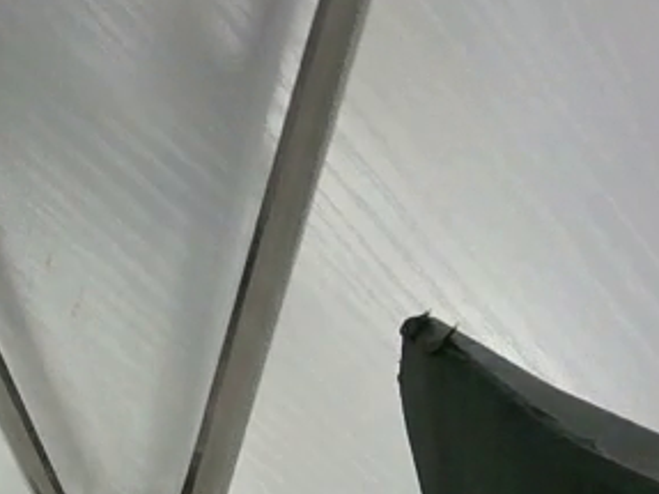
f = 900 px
Query: Please identify which of the point at 28,37 and the point at 389,451 is nearest the camera.
Result: the point at 28,37
Query: Say the depth of the point at 44,366. Don't use digits.
Result: nineteen centimetres
Query: Estimate depth: the point at 106,56. Don't use digits.
Result: sixteen centimetres
Query: How long would a straight line from the point at 634,485 to the point at 288,451 be? Don't use digits.
Result: fourteen centimetres
Query: Estimate how far from the lens the point at 634,485 is. Don't use digits.
Result: nine centimetres
Query: distance the point at 28,37 and the point at 88,384
Don't use digits.
Result: eight centimetres
